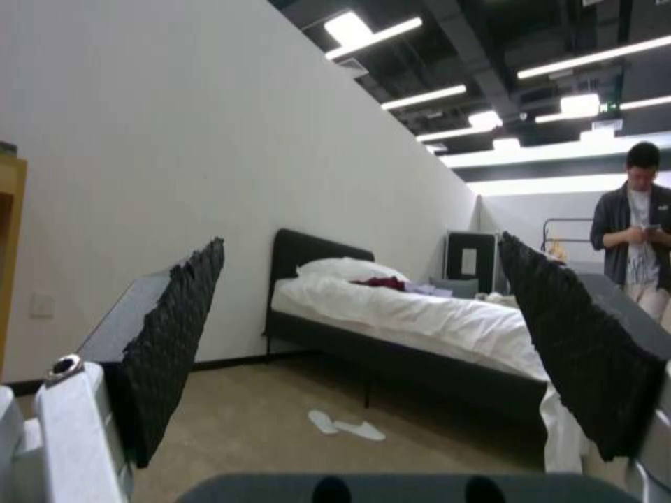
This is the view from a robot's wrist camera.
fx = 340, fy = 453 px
[request] Of the surface at (x=85, y=186) and the surface at (x=235, y=200), which lies nearer to the camera?
[reply] It looks like the surface at (x=85, y=186) is nearer.
[request] Could you estimate how far the surface at (x=354, y=197) is from the camera, in m?
[reply] 3.41 meters from the camera.
[request] What distance is the surface at (x=472, y=202) from the camera at, in m?
[reply] Depth: 5.90 meters.
[request] In this image, which is closer: the surface at (x=291, y=416) or the surface at (x=646, y=54)?
[reply] The closer one is the surface at (x=291, y=416).
